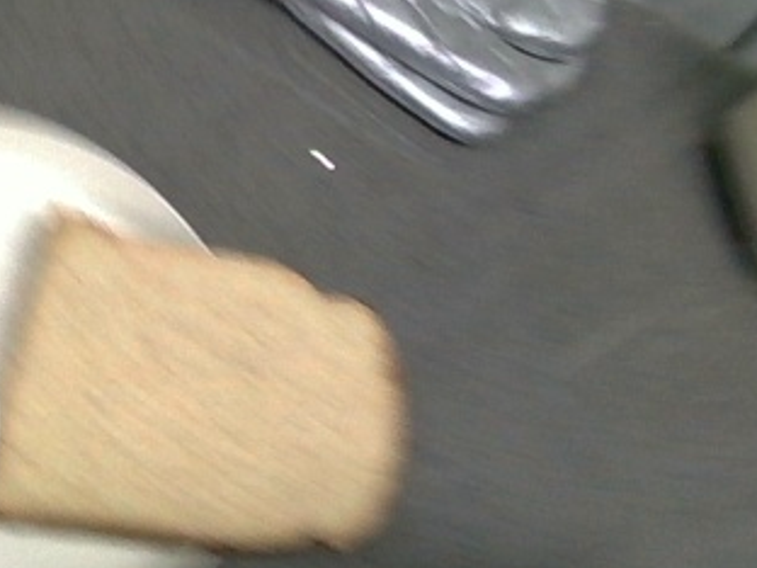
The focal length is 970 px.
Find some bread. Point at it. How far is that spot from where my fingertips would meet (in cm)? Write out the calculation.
Where the fingertips would meet: at (380, 405), depth ≈ 10.2 cm
Bread: at (197, 394), depth ≈ 32.4 cm
Forward = object depth − fingertip depth = 32.4 − 10.2 = 22.2 cm
Right of the fingertips ≈ -4.2 cm
Down from the fingertips ≈ 4.3 cm
Distance = √(forward² + right² + down²) = √(22.2² + (-4.2)² + 4.3²) = 23.0 cm
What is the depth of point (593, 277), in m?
0.508
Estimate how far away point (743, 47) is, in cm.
74.0
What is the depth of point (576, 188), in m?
0.544
